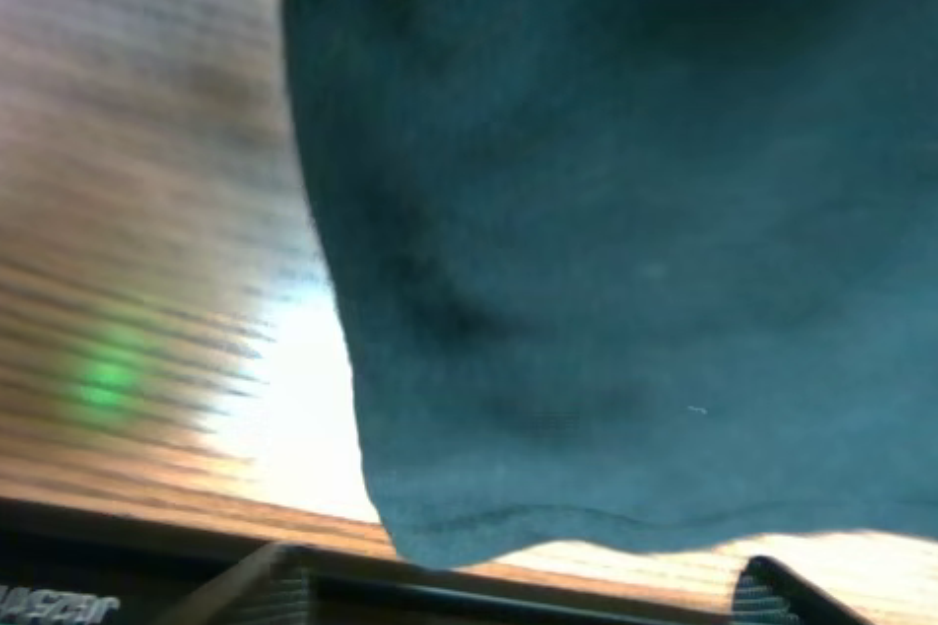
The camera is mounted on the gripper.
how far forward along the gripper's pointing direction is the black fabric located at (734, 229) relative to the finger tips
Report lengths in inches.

0.9 inches

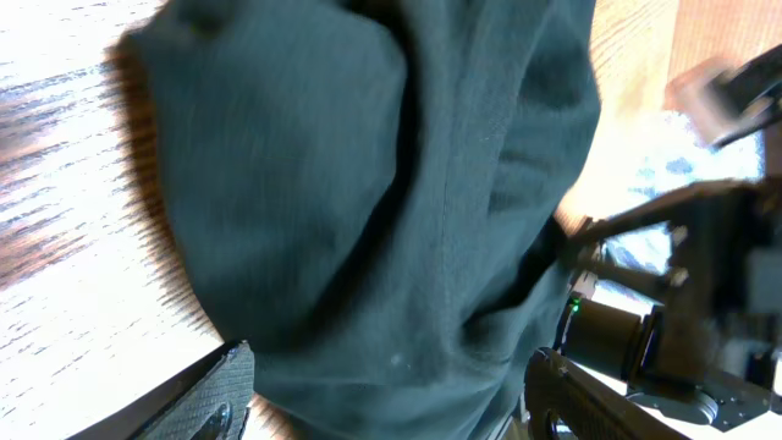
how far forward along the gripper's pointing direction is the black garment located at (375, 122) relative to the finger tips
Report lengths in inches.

2.3 inches

